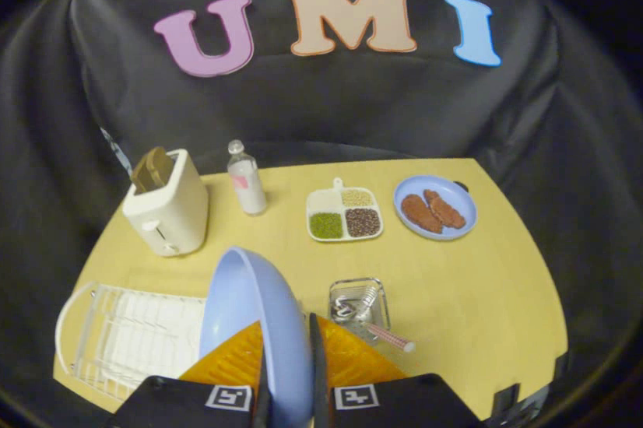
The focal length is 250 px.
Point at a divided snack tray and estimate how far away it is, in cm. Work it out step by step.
Position in the image: (338, 200)
Endpoints: (306, 209), (379, 209)
Size in the image = 379 - 306 = 73 px
True size ≈ 16.7 cm
Depth = focal length * true size / size in the image = 250 * 16.7 / 73 = 57.2 cm
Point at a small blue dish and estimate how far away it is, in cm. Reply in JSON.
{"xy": [451, 190], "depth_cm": 55.9}
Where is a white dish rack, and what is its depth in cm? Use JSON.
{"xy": [140, 332], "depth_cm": 39.7}
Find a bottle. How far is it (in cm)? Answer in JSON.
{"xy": [244, 173], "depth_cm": 51.9}
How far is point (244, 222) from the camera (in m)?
0.606
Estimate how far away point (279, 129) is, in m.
0.794
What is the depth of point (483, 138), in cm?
66.8
